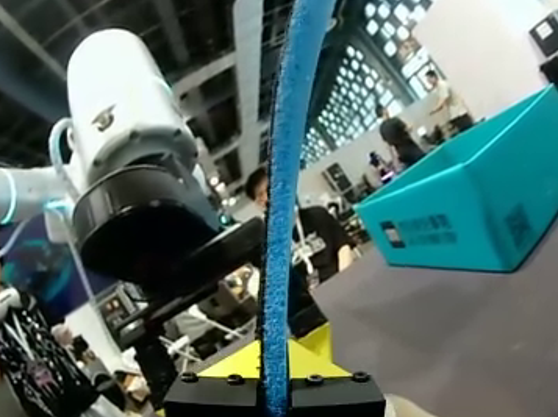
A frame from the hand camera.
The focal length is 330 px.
nearer to lens (the point at [480, 49] / the point at [327, 378]): the point at [327, 378]
lens-to-point at [377, 174] distance: 713 centimeters
farther one between the point at [377, 75] and the point at [49, 116]: the point at [377, 75]
further back: the point at [118, 166] or the point at [69, 22]: the point at [69, 22]
